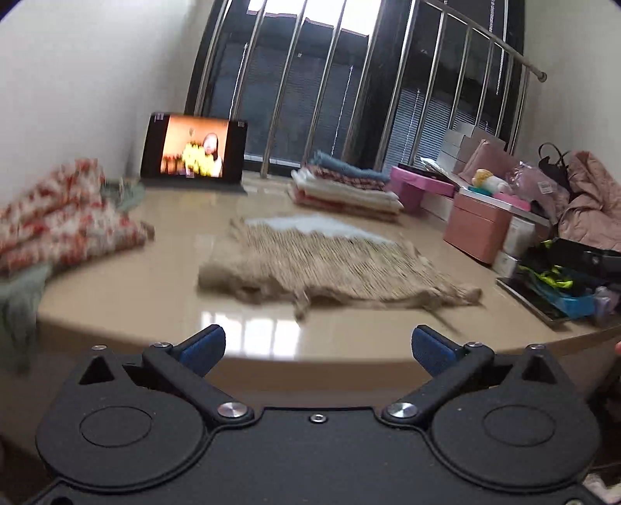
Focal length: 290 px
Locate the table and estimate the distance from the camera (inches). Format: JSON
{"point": [155, 288], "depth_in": 10.0}
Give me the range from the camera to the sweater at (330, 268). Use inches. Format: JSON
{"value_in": 15.4}
